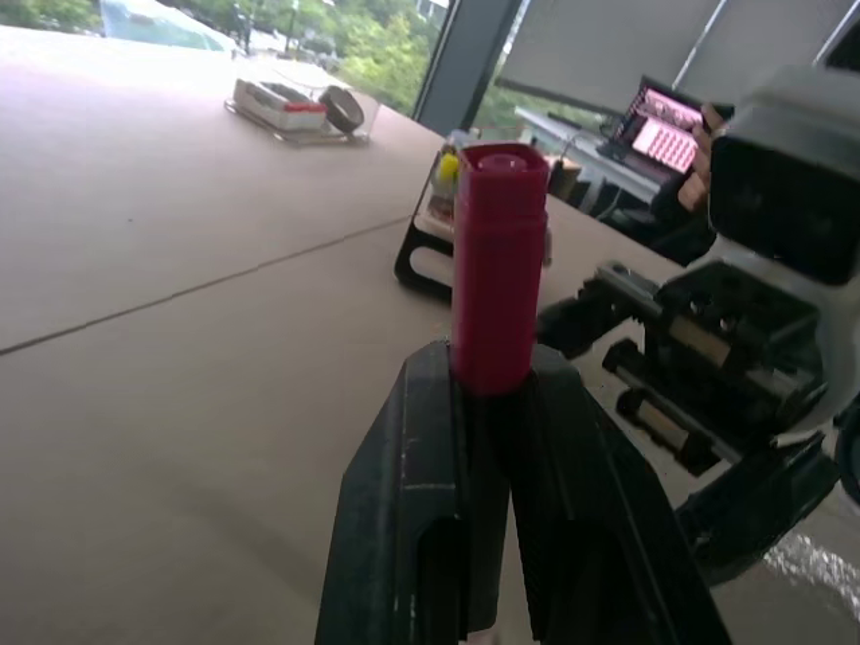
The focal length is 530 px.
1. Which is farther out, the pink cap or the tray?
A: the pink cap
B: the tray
B: the tray
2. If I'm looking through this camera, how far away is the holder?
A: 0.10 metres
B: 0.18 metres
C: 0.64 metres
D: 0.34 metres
D: 0.34 metres
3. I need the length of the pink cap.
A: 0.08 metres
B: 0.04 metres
B: 0.04 metres
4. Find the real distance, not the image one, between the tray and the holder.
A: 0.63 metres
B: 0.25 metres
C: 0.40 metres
B: 0.25 metres
